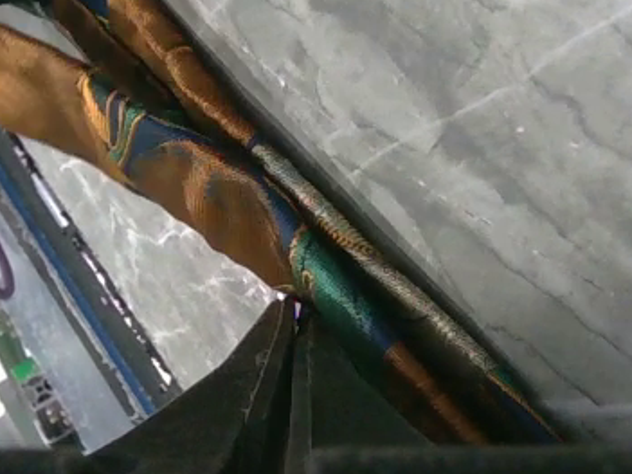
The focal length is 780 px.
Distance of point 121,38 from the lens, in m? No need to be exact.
0.16
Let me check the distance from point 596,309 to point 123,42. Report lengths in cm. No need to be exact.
11
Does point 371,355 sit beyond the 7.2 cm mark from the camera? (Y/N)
Y
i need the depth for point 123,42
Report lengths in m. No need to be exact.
0.16
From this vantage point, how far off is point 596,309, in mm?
90
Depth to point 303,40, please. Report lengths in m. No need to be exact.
0.11
